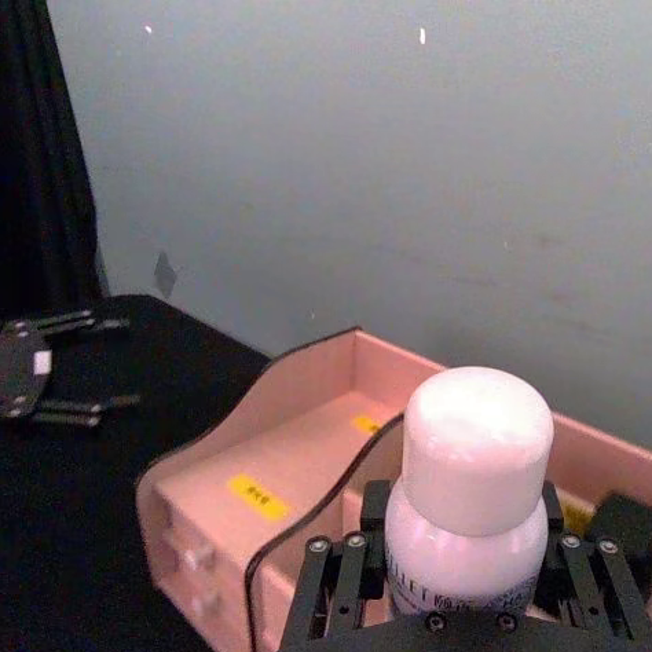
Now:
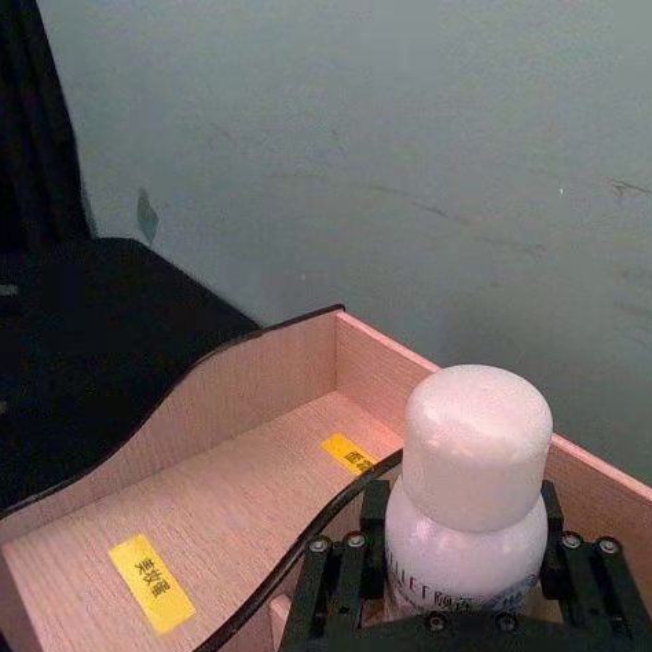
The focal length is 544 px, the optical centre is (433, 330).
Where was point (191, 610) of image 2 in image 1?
[286, 509]
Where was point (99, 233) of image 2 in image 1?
[112, 292]
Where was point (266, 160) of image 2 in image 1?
[282, 228]
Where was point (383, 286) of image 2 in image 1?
[379, 319]
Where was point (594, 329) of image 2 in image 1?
[532, 335]
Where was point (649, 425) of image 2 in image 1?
[573, 399]
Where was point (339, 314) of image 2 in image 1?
[357, 333]
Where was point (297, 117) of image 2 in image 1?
[310, 197]
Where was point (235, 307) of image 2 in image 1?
[249, 346]
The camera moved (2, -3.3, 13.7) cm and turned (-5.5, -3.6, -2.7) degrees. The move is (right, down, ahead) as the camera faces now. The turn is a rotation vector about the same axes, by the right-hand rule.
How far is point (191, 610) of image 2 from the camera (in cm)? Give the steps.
Match in image 1: (286, 509)
Lens distortion: small
With the camera's turn undone = (286, 509) rotated by (5.5, 3.6, 2.7) degrees = (319, 445)
Shift in y = 445 − 610 = -165 px
Pixels from centre = 445 − 330 = 115 px
Depth = (focal length × move down − pixels from centre × move ahead) ÷ shift = (544 × (-3.3) − 115 × 13.7) ÷ (-165) = (-1795.2 − 1575.5) ÷ (-165) = -3370.7 ÷ (-165) = 20.4 cm
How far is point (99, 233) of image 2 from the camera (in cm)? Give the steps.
Match in image 1: (112, 292)
Lens distortion: small
With the camera's turn undone = (112, 292) rotated by (5.5, 3.6, 2.7) degrees = (156, 227)
Shift in x = 156 − 99 = 57 px
Pixels from centre = 156 − 433 = -277 px
Depth = (focal length × move right − pixels from centre × move ahead) ÷ shift = (544 × 2 − (-277) × 13.7) ÷ 57 = (1088 − (-3794.9)) ÷ 57 = 4882.9 ÷ 57 = 85.7 cm
